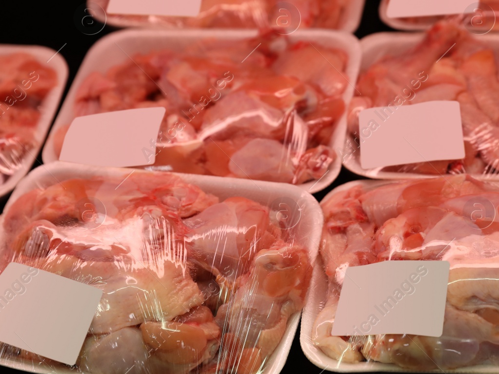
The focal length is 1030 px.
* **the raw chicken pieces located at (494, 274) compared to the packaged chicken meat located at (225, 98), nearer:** raw chicken pieces
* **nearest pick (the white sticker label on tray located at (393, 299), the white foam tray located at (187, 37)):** white sticker label on tray
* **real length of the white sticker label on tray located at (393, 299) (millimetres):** 68
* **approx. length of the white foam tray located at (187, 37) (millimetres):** 217
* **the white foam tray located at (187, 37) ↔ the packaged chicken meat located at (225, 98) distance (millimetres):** 93
